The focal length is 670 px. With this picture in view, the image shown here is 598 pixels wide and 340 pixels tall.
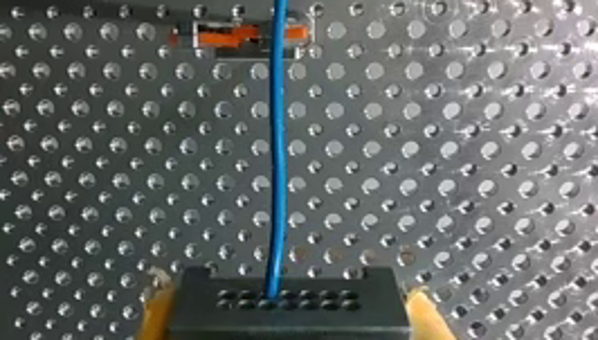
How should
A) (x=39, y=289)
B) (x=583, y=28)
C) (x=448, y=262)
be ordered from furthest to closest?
(x=39, y=289)
(x=448, y=262)
(x=583, y=28)

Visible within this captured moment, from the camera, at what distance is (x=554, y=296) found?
0.37 meters

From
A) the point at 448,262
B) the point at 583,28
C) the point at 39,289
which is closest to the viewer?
the point at 583,28

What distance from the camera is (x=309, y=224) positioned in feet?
1.22

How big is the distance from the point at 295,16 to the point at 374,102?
59mm

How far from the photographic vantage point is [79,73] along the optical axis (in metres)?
0.37

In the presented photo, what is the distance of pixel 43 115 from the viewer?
376 millimetres

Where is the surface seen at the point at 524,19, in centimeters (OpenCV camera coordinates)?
(11.0, -7.3, 34.1)

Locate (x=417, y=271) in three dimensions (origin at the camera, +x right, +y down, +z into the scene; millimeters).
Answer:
(65, 56, 372)

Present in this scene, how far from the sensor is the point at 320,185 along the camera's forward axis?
0.37m

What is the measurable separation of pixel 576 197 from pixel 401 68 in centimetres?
11.2

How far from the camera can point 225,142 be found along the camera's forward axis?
1.209ft

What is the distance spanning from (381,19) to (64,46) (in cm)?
16.9

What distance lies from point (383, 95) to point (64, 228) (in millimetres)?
197

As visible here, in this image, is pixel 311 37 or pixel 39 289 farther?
pixel 39 289

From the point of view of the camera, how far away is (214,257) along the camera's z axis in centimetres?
38.2

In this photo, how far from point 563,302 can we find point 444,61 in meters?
0.14

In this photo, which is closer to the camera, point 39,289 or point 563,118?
point 563,118

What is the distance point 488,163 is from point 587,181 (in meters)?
0.05

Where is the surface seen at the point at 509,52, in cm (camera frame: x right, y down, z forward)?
(10.4, -5.7, 34.5)

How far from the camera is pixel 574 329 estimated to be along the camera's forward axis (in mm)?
369

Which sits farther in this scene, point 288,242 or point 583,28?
point 288,242

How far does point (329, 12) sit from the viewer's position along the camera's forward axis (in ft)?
1.15
